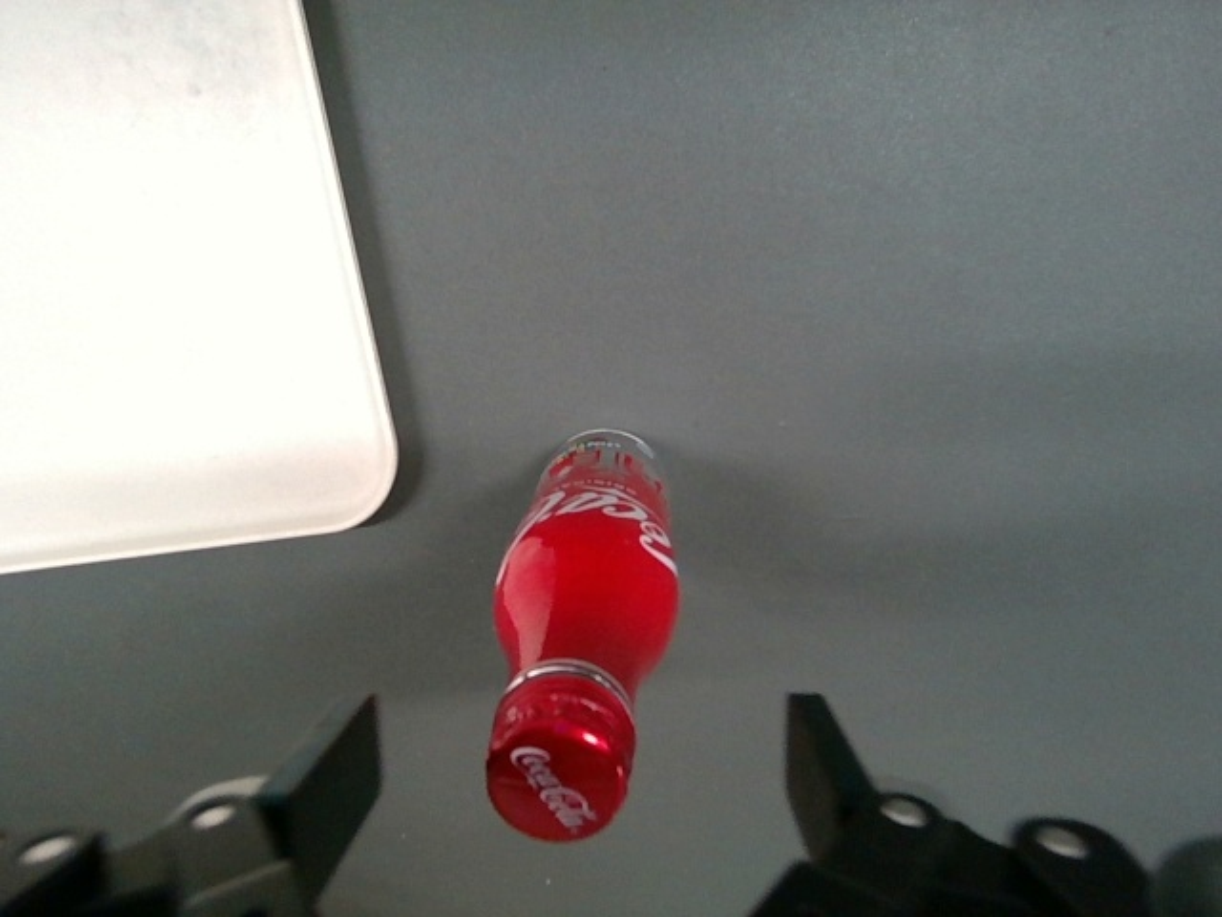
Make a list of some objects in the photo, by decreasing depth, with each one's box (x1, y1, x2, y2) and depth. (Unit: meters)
white tray: [0, 0, 395, 573]; 0.289 m
red coca-cola bottle: [487, 430, 678, 841]; 0.175 m

